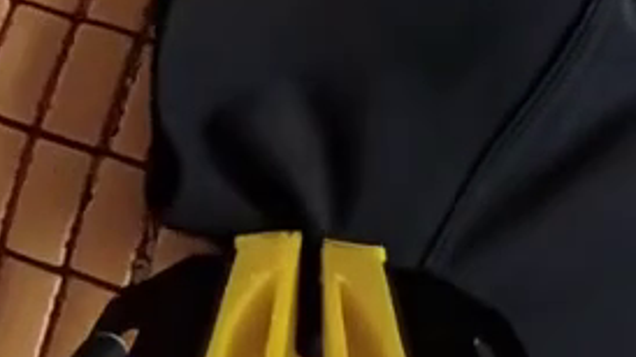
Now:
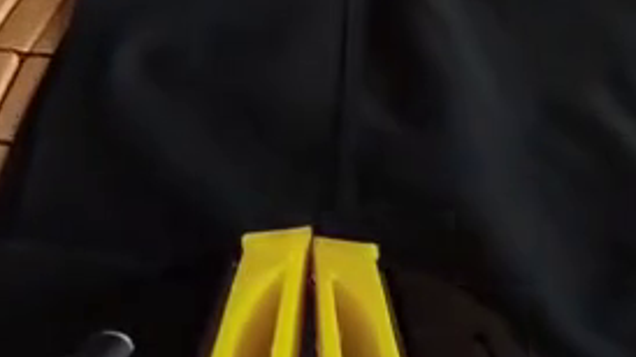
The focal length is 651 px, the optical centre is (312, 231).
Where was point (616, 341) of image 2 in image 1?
out of view
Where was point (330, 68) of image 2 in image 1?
out of view
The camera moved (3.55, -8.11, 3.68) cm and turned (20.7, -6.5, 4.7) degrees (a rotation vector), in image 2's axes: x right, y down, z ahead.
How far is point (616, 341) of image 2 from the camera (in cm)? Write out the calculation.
Same point in image 1: out of view, so can't triangulate
Estimated depth ≈ 20.0 cm
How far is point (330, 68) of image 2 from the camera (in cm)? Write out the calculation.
Same point in image 1: out of view, so can't triangulate
Estimated depth ≈ 24.6 cm
